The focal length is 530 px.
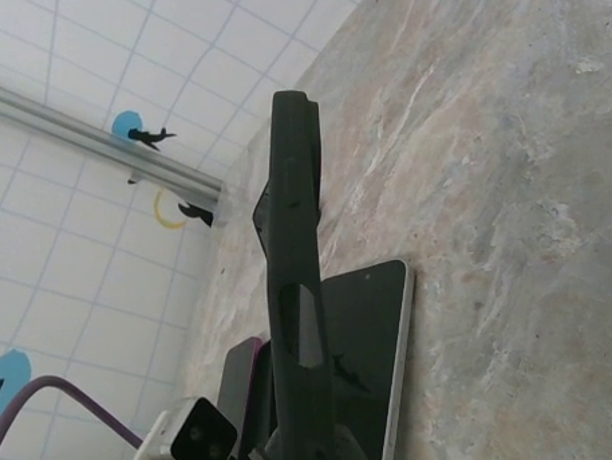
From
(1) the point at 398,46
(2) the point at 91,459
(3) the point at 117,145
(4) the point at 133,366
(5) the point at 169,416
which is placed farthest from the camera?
(3) the point at 117,145

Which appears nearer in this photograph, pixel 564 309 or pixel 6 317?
pixel 564 309

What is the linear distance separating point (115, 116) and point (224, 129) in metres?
0.16

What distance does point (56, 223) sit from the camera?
751 millimetres

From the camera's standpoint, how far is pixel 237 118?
29.69 inches

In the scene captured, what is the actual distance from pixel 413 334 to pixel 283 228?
0.19 metres

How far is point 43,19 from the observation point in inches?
25.53

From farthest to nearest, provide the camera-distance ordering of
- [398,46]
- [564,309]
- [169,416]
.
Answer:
[398,46], [169,416], [564,309]

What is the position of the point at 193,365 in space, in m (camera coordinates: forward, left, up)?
(0.616, 0.134, -0.162)

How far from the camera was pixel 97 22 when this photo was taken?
0.64 meters

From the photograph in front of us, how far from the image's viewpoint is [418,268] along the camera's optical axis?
291mm

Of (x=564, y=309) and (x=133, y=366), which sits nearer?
(x=564, y=309)

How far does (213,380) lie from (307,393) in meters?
0.47

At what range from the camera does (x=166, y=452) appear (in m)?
0.28

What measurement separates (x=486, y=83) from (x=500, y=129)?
0.04m

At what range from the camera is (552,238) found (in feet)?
0.71

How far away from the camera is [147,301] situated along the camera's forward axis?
0.77 meters

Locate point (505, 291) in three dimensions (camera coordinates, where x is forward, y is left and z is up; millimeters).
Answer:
(228, -87, -27)

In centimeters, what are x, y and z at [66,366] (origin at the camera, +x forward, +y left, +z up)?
(68.0, 31.8, -18.1)

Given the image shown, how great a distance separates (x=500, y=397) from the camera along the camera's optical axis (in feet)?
0.69

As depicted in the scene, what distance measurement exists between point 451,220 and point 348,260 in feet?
0.34

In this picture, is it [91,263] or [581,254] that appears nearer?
[581,254]

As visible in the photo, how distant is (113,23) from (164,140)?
209 mm
